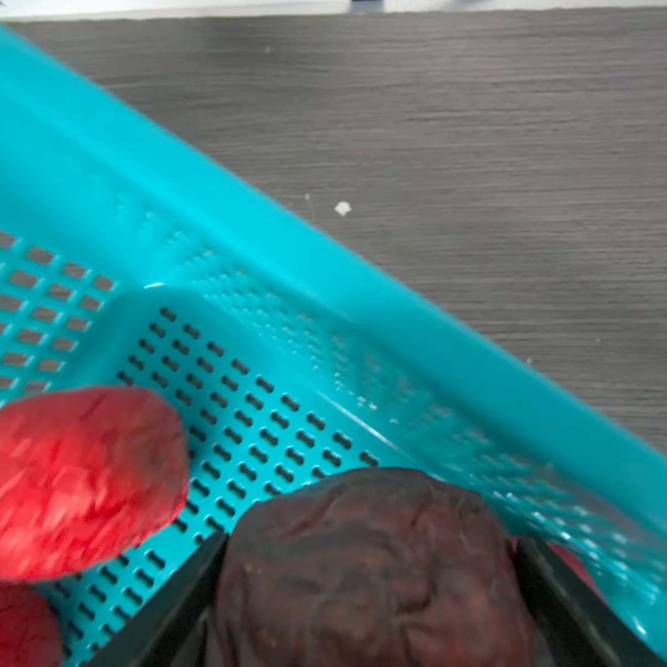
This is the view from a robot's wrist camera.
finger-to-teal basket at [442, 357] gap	5 cm.
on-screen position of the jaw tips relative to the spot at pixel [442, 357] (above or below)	Below.
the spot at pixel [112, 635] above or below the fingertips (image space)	Below.
